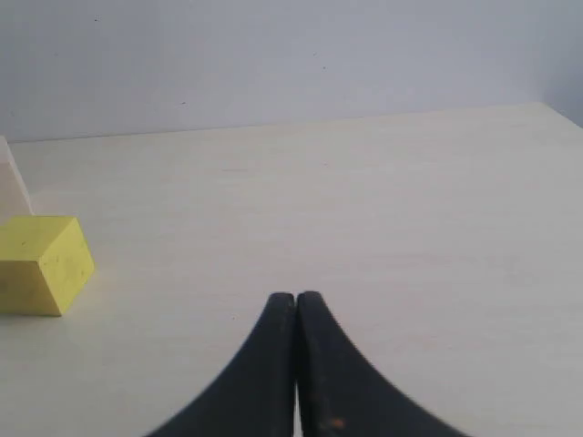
Question: Align with the yellow cube seen at (41, 263): left or right?
Answer: Left

Question: How far in the gripper's pointing direction does the yellow cube seen at (41, 263) lie beyond the fingertips? Round it. Don't use digits.
Answer: Twenty-one centimetres

